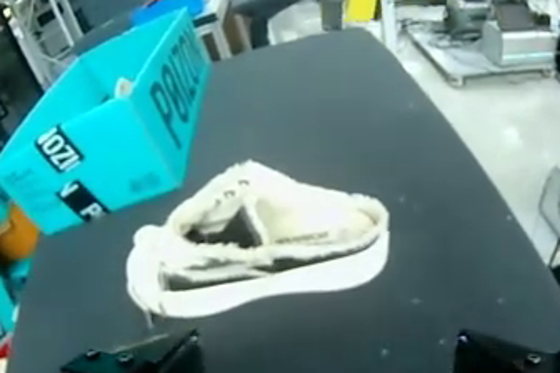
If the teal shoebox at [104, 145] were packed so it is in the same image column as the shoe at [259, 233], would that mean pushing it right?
yes
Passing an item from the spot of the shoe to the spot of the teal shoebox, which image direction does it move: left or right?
left
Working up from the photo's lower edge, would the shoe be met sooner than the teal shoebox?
yes
